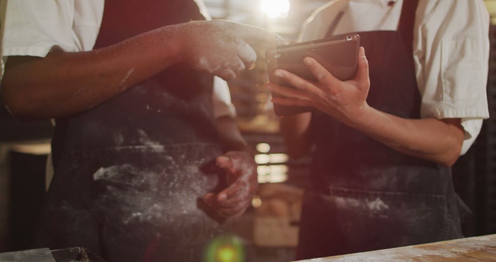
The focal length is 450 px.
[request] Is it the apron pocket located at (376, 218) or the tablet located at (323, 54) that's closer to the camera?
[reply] The tablet
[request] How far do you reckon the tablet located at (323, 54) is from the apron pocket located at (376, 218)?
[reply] 44.2 cm
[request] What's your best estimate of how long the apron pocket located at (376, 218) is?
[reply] 34.4 cm
